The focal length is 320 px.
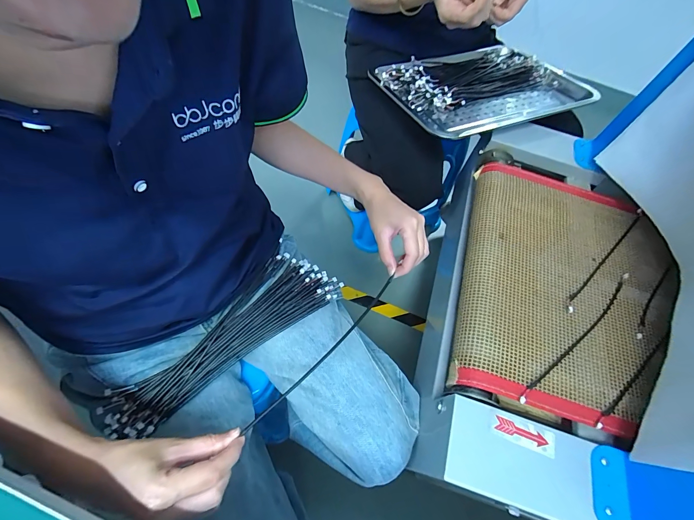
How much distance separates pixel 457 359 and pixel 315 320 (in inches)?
7.54

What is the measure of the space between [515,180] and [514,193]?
33 mm

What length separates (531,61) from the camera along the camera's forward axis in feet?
2.400

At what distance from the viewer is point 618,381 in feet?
1.321

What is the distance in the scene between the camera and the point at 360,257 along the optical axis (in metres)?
1.144

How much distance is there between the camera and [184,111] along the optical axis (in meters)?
0.273

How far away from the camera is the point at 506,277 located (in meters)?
0.460

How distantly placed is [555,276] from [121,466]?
545 millimetres

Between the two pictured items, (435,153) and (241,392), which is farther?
(435,153)

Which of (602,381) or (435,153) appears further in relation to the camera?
(435,153)

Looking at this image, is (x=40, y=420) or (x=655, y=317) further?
(x=655, y=317)

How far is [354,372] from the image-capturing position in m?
0.417

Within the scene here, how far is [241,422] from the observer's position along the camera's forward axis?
17.11 inches

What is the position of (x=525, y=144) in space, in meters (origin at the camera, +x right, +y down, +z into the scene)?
(0.331, -0.216, 0.598)

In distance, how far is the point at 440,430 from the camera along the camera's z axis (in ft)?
1.408

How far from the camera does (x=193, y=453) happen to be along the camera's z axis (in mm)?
267

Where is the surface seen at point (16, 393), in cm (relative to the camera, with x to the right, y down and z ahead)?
(-26.9, 10.9, 26.1)

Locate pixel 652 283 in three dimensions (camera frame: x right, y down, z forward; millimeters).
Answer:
(465, 36, 490)

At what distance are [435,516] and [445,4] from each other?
3.876 feet

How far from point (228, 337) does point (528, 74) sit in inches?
31.98

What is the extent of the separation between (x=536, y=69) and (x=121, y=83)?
82.6cm

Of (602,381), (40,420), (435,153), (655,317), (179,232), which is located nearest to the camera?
(40,420)

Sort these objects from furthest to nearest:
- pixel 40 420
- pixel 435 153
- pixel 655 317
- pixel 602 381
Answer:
pixel 435 153 → pixel 655 317 → pixel 602 381 → pixel 40 420
